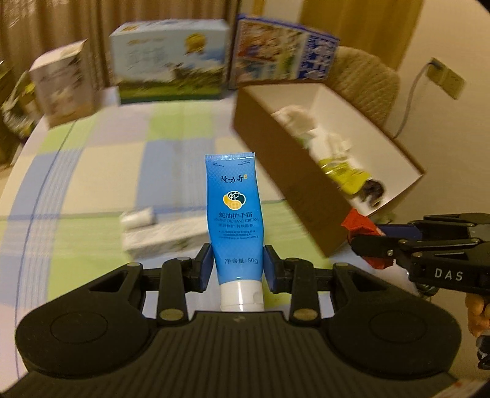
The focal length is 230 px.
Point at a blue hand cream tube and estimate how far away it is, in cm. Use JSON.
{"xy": [235, 226], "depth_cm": 15.7}
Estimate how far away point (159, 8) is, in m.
0.961
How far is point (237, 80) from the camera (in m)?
0.584
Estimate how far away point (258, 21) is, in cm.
44.5
